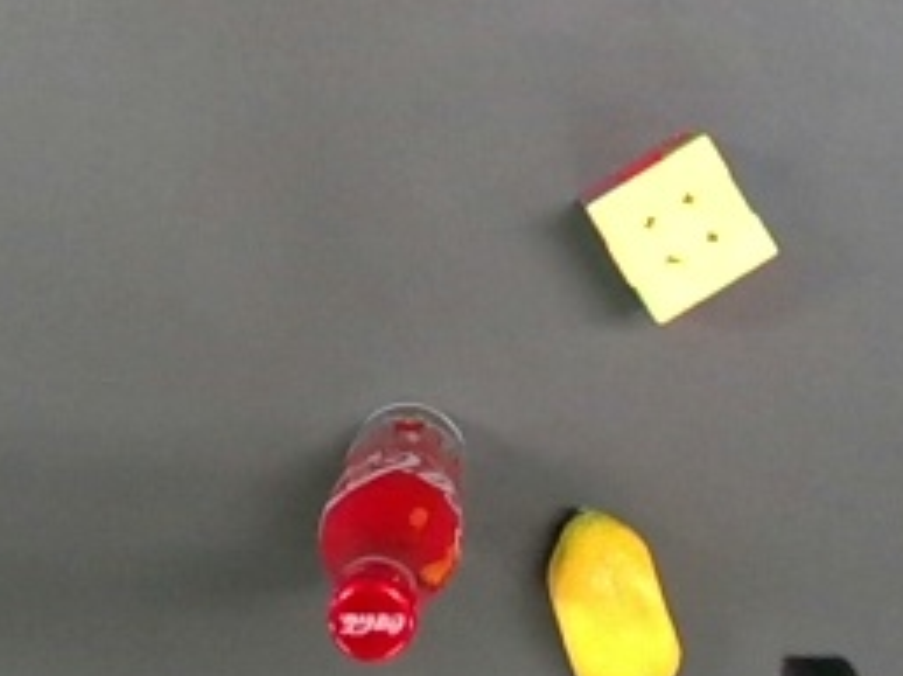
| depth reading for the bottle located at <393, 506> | 475 mm |
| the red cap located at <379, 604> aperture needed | 27 mm |
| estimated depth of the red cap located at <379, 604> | 422 mm |
